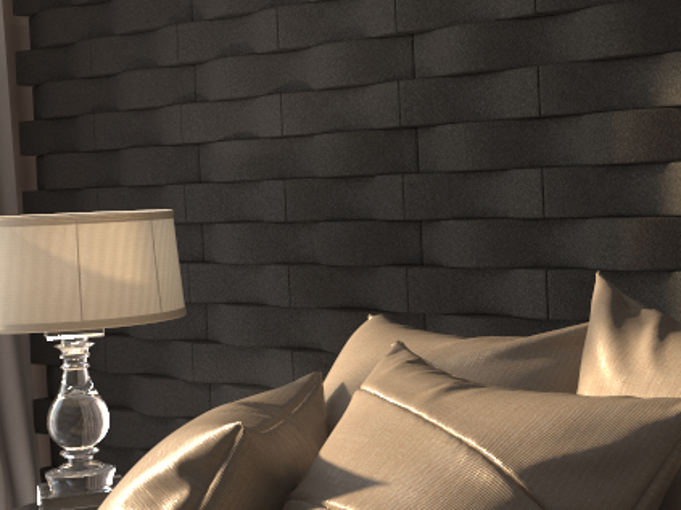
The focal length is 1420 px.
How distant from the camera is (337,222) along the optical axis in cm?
320

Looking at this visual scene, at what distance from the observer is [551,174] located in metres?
2.71

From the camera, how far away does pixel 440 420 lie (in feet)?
5.72

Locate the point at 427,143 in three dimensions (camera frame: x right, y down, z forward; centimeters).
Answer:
(19, -24, 302)

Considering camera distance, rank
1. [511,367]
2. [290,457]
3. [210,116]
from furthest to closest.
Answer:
[210,116], [511,367], [290,457]

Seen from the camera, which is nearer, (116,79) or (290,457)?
(290,457)

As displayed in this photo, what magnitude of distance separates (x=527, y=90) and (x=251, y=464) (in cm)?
120

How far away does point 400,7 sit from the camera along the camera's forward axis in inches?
118

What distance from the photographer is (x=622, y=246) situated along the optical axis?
8.47ft

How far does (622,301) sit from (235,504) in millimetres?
635

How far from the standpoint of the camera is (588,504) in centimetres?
160

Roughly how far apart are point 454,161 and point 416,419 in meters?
1.21

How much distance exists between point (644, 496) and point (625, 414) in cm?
10

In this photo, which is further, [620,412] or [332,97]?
[332,97]

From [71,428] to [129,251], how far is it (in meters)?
0.41

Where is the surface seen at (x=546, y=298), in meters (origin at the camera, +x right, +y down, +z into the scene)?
(0.40, 0.09, 2.74)

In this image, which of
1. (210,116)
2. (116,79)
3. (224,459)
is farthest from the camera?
(116,79)

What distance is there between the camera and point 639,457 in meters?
1.61

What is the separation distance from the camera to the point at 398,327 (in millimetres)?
2425

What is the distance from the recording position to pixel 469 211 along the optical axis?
293cm

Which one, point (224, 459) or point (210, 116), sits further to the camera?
point (210, 116)

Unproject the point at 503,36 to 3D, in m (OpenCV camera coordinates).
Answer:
(0.32, -0.44, 2.80)

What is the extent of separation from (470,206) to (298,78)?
0.63 meters
